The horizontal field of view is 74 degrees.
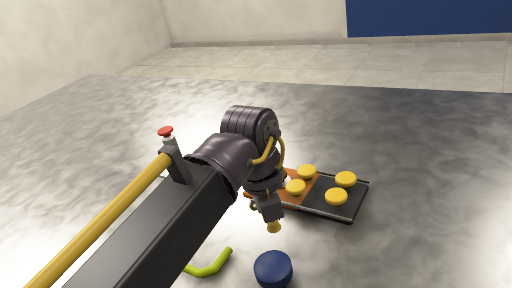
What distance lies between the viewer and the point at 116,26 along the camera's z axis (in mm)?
4855

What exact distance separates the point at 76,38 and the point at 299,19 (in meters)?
2.886

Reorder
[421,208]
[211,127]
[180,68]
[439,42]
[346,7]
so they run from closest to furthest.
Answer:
[421,208] < [211,127] < [439,42] < [346,7] < [180,68]

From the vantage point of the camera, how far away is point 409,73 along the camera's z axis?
307.7 centimetres

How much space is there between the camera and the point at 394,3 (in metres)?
3.572

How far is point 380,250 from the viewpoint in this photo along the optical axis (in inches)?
23.79

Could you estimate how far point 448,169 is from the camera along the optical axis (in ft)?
2.429

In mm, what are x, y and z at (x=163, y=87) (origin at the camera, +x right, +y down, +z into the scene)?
(-423, -258, 1561)

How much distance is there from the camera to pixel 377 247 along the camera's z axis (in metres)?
0.611

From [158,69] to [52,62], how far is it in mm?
1279

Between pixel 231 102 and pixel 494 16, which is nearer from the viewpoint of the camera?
pixel 231 102

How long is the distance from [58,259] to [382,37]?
4093 millimetres

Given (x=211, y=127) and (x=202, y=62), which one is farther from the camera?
(x=202, y=62)

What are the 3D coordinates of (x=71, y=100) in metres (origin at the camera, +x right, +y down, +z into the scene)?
(-0.905, -0.213, 1.674)

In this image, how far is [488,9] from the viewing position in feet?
10.456

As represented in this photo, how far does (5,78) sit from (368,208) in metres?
4.440

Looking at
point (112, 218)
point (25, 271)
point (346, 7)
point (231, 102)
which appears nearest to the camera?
point (112, 218)

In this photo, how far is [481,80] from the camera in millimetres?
2712

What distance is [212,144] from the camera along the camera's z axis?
1.339 feet

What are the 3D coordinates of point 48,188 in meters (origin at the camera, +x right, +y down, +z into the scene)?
(-0.617, 0.132, 1.015)

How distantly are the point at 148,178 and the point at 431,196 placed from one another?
58.3 centimetres

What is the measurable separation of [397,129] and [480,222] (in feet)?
1.134

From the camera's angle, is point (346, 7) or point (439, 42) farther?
point (346, 7)
